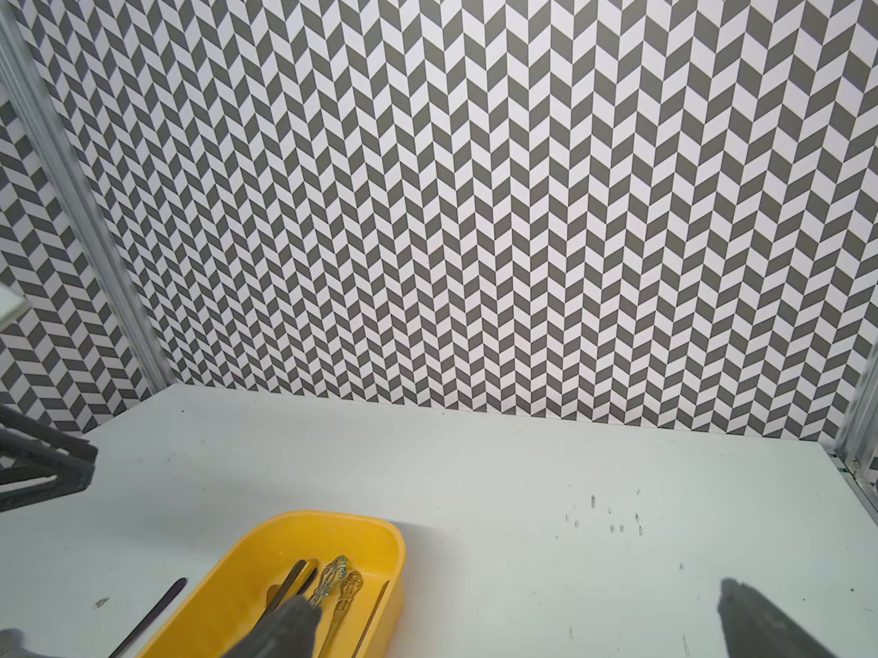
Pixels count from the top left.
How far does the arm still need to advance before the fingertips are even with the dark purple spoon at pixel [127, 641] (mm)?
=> 158 mm
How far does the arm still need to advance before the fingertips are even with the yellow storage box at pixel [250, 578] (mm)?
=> 205 mm
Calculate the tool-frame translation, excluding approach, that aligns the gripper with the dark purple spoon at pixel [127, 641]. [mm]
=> left: 318 mm; down: 270 mm
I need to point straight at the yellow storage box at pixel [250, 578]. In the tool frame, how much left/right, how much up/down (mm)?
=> left: 231 mm; down: 255 mm
